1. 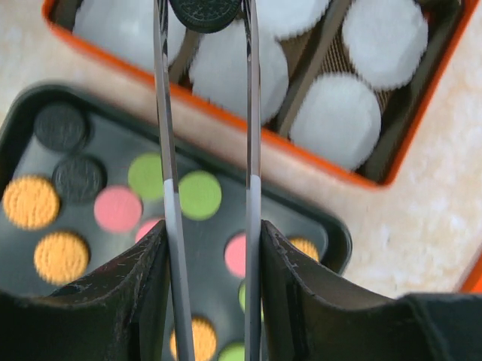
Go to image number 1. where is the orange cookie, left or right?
left

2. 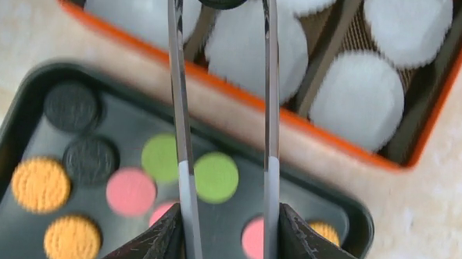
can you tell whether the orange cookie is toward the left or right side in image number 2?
left

